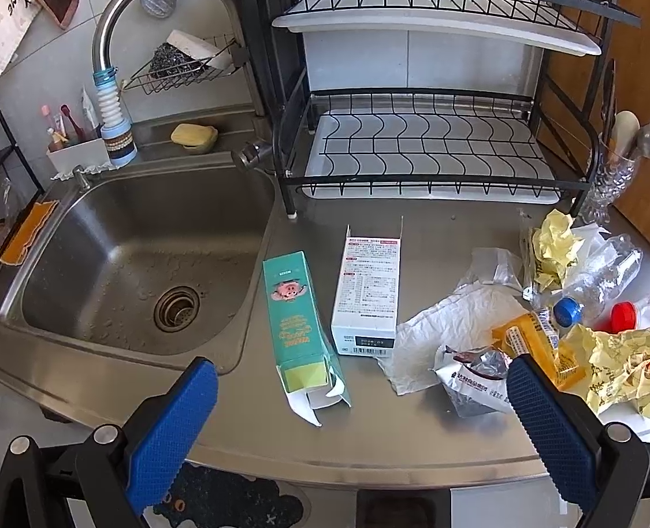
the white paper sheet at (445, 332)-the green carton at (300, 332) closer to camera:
the green carton
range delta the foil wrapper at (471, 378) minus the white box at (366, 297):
-6.1 cm
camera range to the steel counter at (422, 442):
29.3 cm
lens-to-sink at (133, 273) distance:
78.6 cm
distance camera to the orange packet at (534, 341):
29.6 cm
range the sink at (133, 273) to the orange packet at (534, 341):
83.6 cm
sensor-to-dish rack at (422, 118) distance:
55.1 cm
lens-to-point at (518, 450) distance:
26.8 cm
